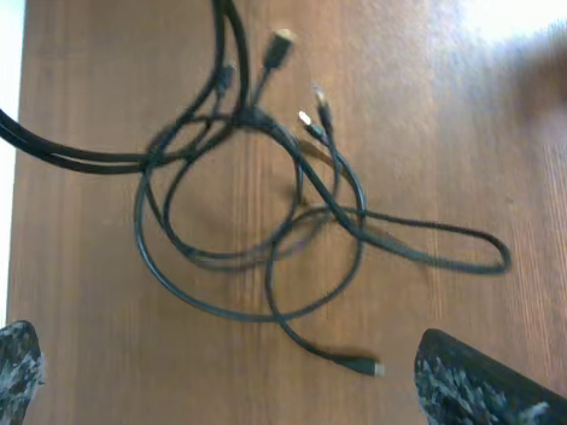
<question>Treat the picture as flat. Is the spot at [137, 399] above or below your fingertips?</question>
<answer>In the picture, the spot at [137, 399] is below the fingertips.</answer>
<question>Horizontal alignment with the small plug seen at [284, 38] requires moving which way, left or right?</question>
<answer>For the small plug seen at [284, 38], it's right.</answer>
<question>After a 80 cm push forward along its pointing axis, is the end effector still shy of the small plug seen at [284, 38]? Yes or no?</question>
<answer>No</answer>
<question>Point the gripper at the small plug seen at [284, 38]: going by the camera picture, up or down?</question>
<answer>Needs to go up.</answer>
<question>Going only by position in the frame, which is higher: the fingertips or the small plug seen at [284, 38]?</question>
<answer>In the frame, the small plug seen at [284, 38] appears higher than the fingertips.</answer>
